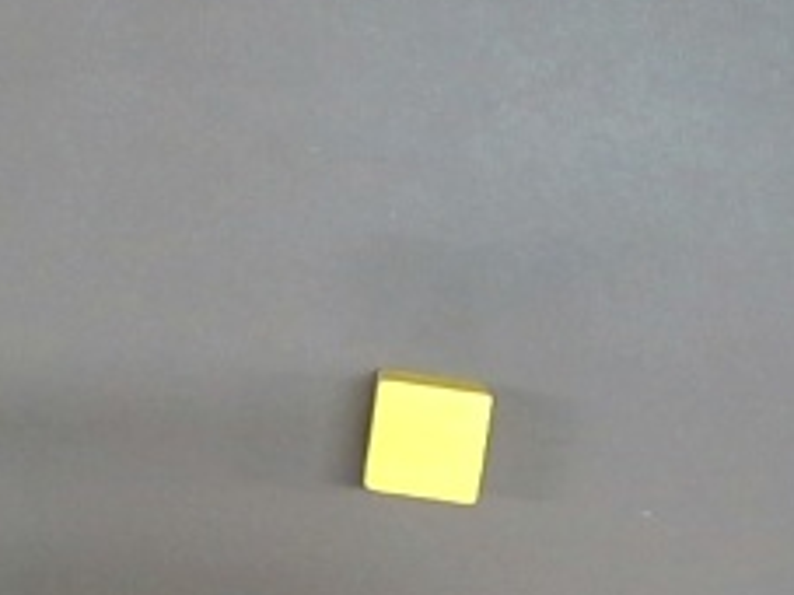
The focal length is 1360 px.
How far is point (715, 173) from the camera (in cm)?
61.6
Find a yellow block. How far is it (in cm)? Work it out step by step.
Location: (428, 439)
Edges: (366, 428), (490, 448)
Apparent size = √((490 - 366)² + (448 - 428)²) = 126 px
True size ≈ 5.5 cm
Distance = focal length · true size / apparent size = 1360 · 5.5 / 126 = 59.4 cm
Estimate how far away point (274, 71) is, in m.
0.612
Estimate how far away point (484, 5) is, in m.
0.607
